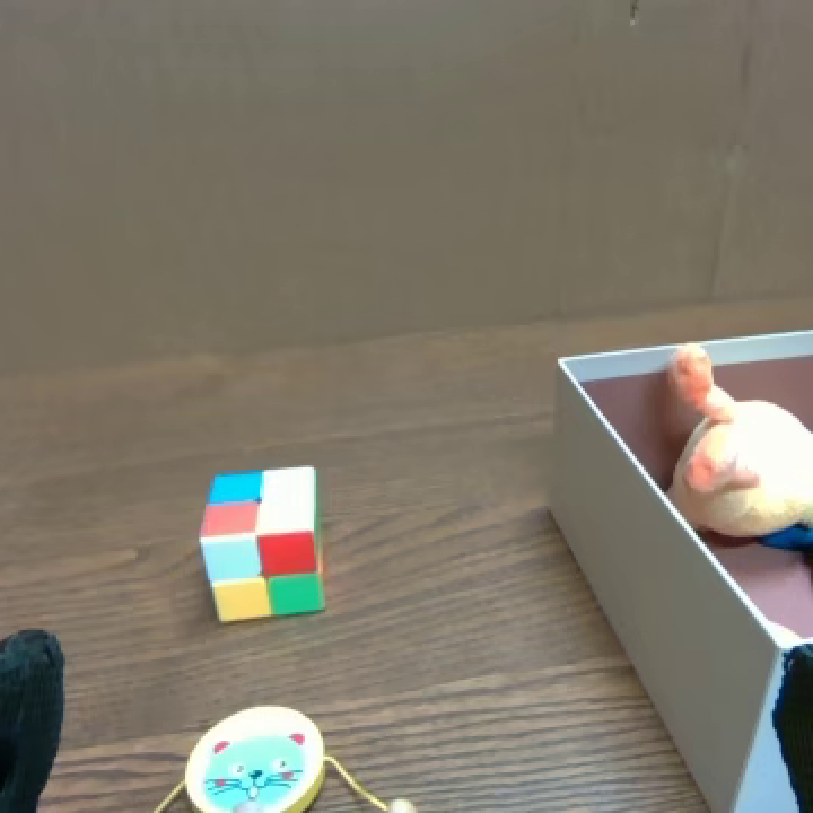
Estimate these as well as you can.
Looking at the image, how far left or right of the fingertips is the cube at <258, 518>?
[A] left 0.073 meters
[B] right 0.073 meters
[A] left 0.073 meters
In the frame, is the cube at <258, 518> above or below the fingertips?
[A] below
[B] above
[B] above
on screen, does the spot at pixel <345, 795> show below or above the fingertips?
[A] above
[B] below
[B] below
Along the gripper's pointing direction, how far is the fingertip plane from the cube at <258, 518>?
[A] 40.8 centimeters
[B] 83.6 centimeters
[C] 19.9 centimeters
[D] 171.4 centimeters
[C] 19.9 centimeters
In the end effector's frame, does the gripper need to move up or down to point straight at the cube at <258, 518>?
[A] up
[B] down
[B] down
